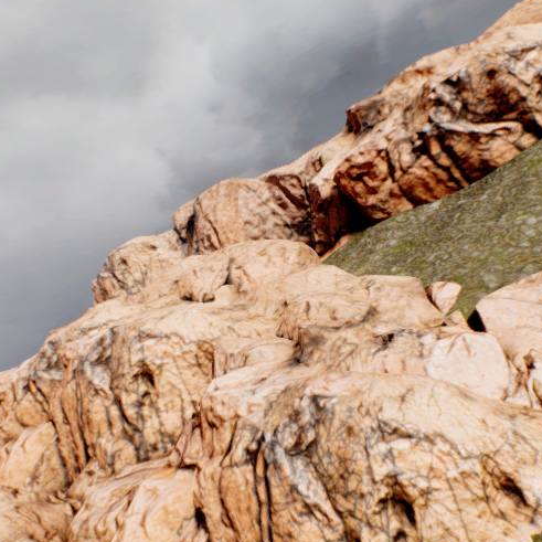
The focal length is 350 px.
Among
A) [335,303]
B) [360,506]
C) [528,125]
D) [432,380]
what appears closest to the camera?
[360,506]

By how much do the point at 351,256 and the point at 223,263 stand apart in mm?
18771

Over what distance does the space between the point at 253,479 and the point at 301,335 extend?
13766 millimetres

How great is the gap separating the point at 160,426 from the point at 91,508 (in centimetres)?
863

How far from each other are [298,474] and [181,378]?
2038 cm

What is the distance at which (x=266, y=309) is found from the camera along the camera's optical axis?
40.8m

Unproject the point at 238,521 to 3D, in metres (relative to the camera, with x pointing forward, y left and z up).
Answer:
(16.64, 1.52, -11.89)

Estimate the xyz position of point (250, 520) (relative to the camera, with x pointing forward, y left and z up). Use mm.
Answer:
(16094, 968, -11449)

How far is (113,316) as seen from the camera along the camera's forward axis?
49.7 m

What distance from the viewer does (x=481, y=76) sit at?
42834mm

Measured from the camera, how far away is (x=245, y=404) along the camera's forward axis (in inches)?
772

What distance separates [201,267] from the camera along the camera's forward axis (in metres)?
53.8

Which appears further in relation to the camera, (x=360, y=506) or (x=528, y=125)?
(x=528, y=125)

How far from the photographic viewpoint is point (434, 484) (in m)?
13.4

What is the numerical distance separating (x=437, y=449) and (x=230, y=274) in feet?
134

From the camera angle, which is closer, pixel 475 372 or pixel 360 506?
pixel 360 506

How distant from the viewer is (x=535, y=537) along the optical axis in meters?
12.8

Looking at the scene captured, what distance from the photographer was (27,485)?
37.2m

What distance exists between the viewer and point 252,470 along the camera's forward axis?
1670 centimetres

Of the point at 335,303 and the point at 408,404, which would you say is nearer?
the point at 408,404

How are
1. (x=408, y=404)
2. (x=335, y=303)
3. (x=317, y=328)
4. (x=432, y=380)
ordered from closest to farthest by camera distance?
(x=408, y=404)
(x=432, y=380)
(x=317, y=328)
(x=335, y=303)

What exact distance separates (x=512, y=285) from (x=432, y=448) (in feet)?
50.4

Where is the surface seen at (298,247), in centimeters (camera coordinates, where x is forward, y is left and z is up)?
(5082, -395, 328)
